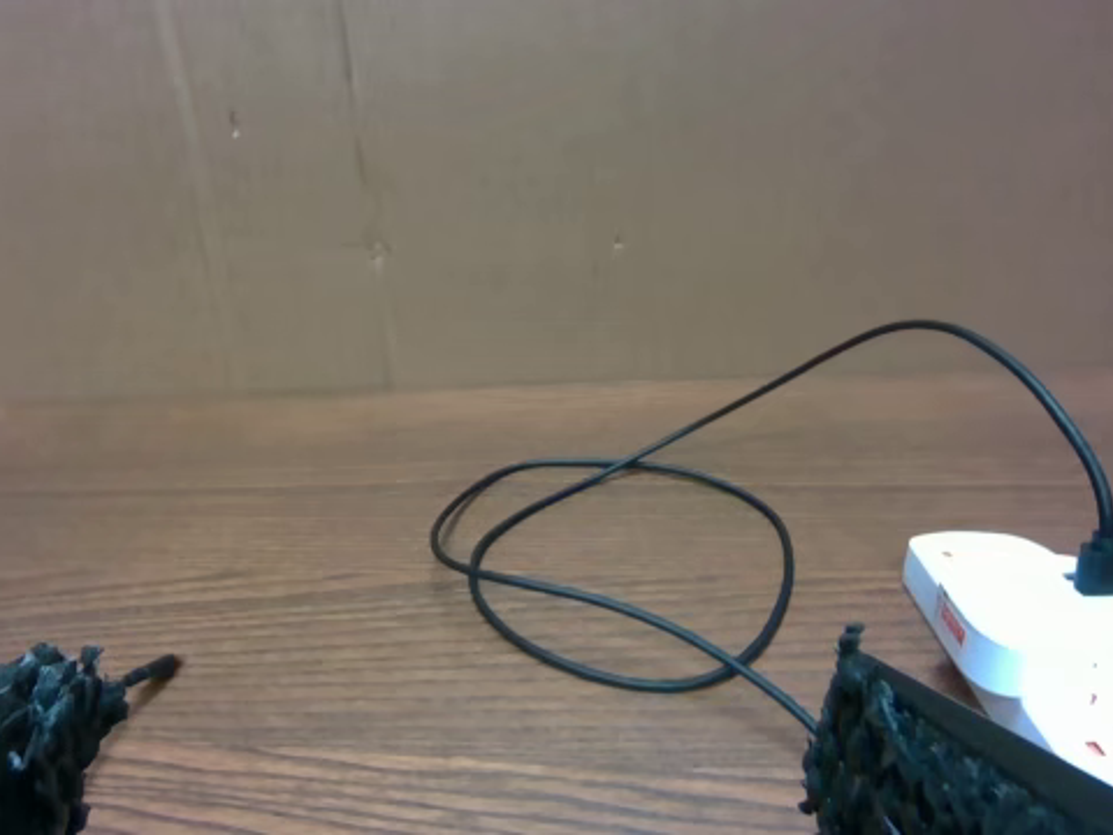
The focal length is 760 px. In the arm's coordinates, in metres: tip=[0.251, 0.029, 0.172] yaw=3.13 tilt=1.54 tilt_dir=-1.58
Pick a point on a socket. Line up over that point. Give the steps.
Socket: pixel (1023, 587)
Spot straight below the gripper: below the image
Gap right in the image ~ 0.207 m
Gap up in the image ~ 0.166 m
Image right, in the arm's axes = (cos(yaw), sin(yaw)) = (cos(3.13), sin(3.13)) = (-1.000, 0.012)
Image up, in the arm's axes = (-sin(yaw), cos(yaw)) = (-0.012, -1.000)
Move = gap right * image right + gap up * image up = 0.207 * (-1.000, 0.012) + 0.166 * (-0.012, -1.000) = (-0.209, -0.164) m
Target = tip + move = (0.251, 0.029) + (-0.209, -0.164) = (0.042, -0.135) m
Length of the move = sqrt((-0.209)**2 + (-0.164)**2) = 0.266 m
Lined up before the move (within 0.02 m)? 0.266 >= 0.02, so no
